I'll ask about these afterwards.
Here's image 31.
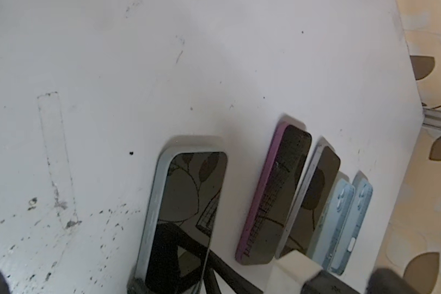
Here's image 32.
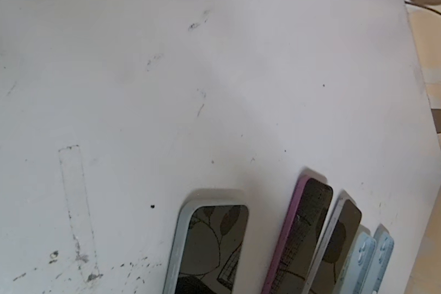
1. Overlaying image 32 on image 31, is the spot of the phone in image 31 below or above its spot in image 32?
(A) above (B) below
(A) above
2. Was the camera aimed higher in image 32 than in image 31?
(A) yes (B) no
(A) yes
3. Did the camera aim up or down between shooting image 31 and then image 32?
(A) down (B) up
(B) up
